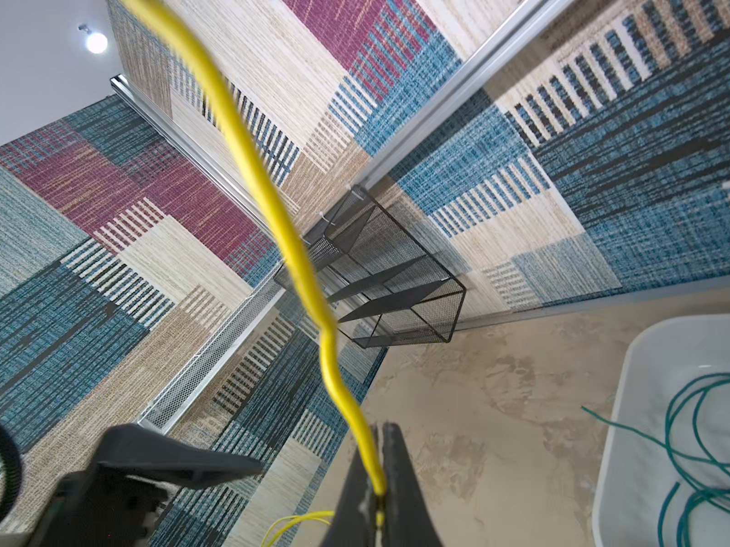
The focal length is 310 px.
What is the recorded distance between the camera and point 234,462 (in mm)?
170

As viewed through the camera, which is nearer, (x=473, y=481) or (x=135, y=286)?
(x=473, y=481)

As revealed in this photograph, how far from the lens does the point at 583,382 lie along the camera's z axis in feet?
1.33

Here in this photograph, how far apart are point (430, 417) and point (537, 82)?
0.54m

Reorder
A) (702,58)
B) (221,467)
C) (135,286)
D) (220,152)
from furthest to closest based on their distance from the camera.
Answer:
(220,152) → (135,286) → (702,58) → (221,467)

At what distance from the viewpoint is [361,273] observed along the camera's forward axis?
832mm

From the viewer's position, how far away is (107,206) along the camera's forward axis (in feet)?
2.36

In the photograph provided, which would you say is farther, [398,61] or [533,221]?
[533,221]

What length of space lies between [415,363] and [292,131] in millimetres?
556

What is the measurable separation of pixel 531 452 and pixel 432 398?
23.9 cm

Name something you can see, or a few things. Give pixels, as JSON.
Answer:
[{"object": "yellow cable", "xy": [297, 265]}]

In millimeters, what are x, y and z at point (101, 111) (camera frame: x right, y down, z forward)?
(-620, -359, 758)

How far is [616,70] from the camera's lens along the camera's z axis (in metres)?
0.31

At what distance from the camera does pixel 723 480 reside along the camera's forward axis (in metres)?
0.25

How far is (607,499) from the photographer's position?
26.4cm

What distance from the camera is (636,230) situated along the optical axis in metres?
0.40

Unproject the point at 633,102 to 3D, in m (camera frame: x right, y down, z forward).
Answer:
(0.293, -0.175, 0.318)

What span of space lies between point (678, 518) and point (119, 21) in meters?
1.08
